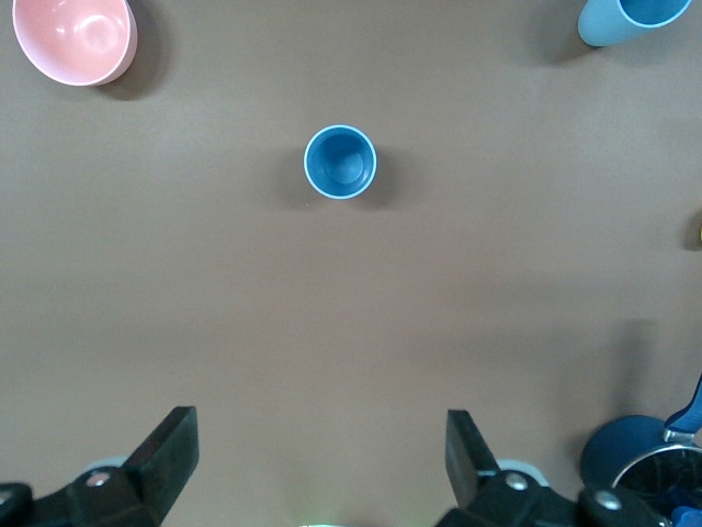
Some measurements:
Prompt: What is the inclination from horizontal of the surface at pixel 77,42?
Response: 12°

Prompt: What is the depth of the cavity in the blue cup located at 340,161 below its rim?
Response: 10.2 cm

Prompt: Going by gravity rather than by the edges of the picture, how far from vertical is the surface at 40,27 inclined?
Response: 35°

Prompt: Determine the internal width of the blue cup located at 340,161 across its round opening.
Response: 7.2 cm

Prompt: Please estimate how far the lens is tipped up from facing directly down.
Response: 12°

